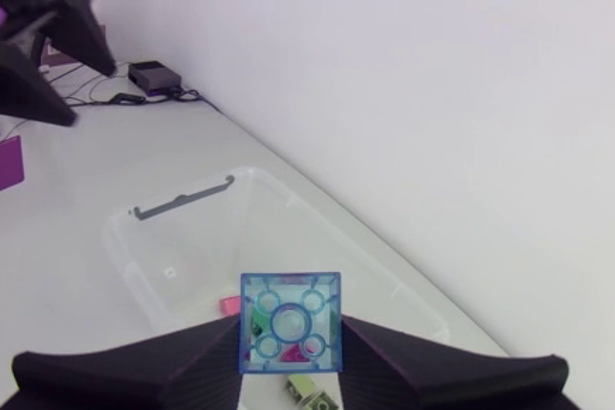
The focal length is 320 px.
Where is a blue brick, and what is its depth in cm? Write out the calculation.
Pixel: (290, 323)
Endpoints: (290, 274), (290, 372)
Size in pixels = 372 - 274 = 98 px
Physical size ~ 3.2 cm
Distance = focal length * physical size / size in pixels = 320 * 3.2 / 98 = 10.4 cm
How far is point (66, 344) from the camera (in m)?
0.311
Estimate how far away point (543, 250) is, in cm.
39.0
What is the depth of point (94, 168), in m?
0.559
